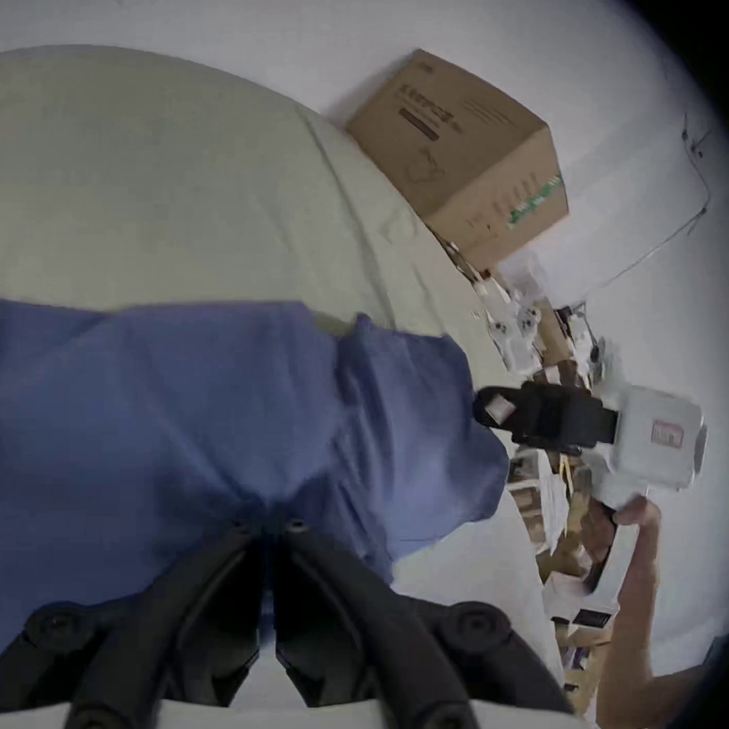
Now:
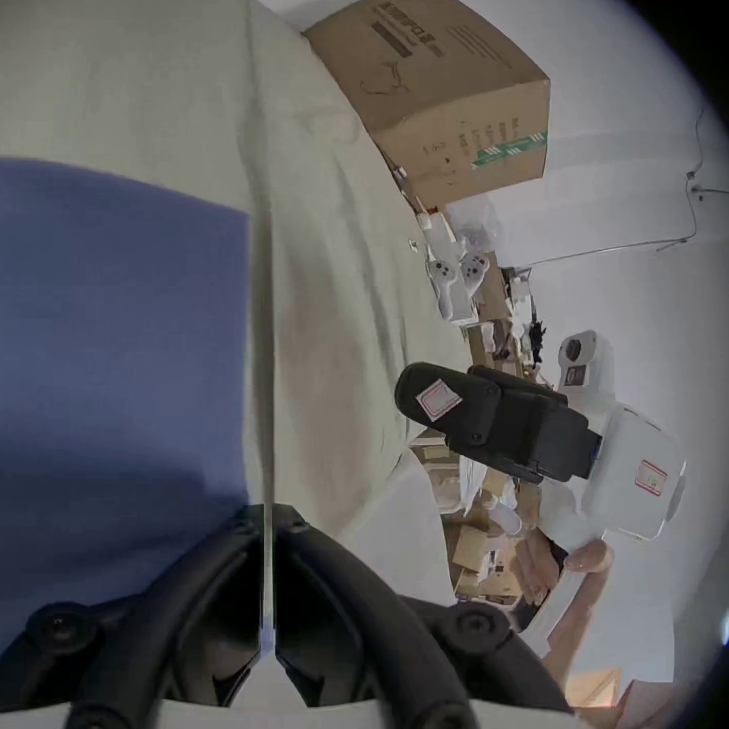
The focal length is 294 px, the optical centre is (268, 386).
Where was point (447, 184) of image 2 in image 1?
[492, 246]
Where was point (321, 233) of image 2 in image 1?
[418, 324]
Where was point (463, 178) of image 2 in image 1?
[504, 238]
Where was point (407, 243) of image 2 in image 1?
[470, 314]
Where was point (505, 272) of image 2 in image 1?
[561, 313]
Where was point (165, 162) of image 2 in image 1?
[341, 292]
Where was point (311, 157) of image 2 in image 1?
[398, 266]
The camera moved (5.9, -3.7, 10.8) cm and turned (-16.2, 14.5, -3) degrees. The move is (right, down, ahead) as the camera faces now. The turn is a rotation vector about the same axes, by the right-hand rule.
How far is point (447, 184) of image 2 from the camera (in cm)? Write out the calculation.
Match in image 1: (492, 246)
Lens distortion: too large to triangulate
Depth ≈ 66.4 cm
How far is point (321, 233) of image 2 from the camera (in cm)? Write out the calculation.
Match in image 1: (418, 324)
Lens distortion: too large to triangulate
Depth ≈ 19.7 cm
